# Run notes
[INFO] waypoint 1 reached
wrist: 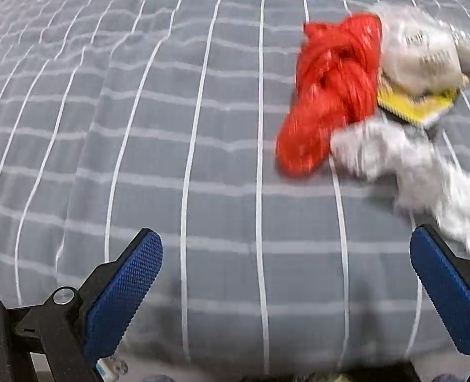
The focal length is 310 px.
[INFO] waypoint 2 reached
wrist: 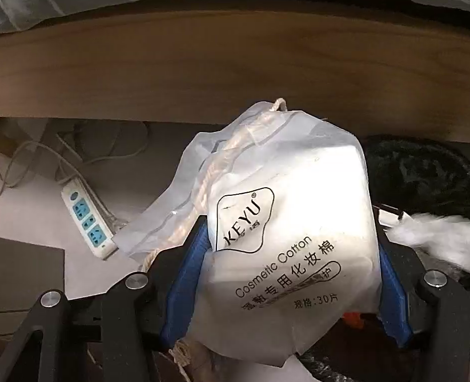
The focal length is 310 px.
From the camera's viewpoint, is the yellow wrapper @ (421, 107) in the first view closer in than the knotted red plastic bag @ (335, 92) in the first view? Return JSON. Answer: {"estimate": false}
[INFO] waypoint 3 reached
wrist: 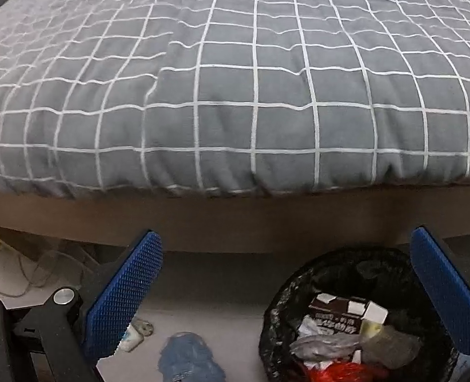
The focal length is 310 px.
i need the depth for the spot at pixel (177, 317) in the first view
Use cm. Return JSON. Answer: {"estimate_cm": 17.3}
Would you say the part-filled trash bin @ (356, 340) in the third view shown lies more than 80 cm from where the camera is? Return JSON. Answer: {"estimate": false}
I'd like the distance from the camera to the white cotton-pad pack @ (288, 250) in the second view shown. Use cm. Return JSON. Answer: {"estimate_cm": 8.8}
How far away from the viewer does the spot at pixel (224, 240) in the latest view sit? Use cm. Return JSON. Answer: {"estimate_cm": 41.0}
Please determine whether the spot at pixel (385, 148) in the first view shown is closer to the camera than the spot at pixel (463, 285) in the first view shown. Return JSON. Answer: {"estimate": false}
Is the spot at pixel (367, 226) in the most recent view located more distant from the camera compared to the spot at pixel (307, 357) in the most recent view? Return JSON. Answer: {"estimate": false}
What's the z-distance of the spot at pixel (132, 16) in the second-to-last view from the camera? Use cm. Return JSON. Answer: {"estimate_cm": 16.9}
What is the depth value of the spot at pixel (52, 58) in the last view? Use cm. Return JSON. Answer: {"estimate_cm": 29.4}
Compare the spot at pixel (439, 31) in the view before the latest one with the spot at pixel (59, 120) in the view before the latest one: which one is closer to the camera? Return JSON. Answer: {"estimate": "spot at pixel (439, 31) in the view before the latest one"}
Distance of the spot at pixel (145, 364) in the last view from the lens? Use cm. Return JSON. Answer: {"estimate_cm": 60.2}
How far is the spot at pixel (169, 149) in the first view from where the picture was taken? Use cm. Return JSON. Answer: {"estimate_cm": 20.8}
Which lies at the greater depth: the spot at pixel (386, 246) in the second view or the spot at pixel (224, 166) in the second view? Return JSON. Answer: {"estimate": "spot at pixel (224, 166) in the second view"}
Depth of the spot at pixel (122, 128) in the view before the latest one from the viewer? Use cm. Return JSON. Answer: {"estimate_cm": 62.1}
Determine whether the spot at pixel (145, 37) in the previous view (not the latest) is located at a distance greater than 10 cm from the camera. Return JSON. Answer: {"estimate": true}
